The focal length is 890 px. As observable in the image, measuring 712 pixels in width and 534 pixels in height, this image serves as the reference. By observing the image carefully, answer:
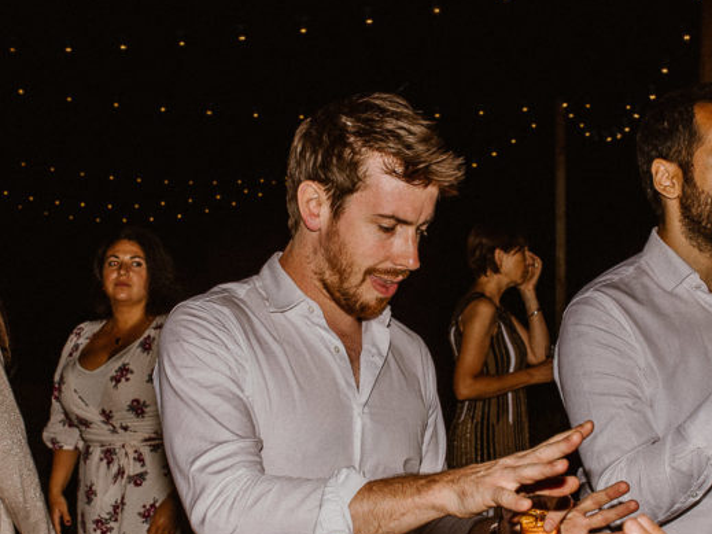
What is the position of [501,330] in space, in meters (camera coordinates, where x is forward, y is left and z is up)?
(4.30, -0.71, -0.31)

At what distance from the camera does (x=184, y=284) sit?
415 centimetres

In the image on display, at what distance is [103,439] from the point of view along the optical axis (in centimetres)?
359

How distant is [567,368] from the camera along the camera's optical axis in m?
2.21

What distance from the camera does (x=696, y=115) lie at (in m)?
2.37

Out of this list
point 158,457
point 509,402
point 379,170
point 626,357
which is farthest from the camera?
point 509,402

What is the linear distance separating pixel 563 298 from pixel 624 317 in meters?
7.43

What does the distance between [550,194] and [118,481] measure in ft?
31.1

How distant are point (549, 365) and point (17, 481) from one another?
257 centimetres

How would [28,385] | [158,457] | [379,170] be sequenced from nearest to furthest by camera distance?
[379,170] < [158,457] < [28,385]

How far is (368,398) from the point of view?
1.92 m

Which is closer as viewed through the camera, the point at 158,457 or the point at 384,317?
the point at 384,317

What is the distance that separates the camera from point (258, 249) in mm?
12362

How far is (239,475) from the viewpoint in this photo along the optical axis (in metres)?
1.51

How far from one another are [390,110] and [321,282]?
1.29 feet

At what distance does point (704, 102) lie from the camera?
2394mm

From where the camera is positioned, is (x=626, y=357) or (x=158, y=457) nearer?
(x=626, y=357)

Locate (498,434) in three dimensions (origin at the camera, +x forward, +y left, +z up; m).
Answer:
(4.31, -0.70, -0.82)

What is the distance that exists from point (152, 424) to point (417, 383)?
1.76 m

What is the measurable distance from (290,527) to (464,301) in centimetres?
299

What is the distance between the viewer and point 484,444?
4.32 meters

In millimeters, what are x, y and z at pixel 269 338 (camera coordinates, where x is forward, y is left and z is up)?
(1838, 176, -148)
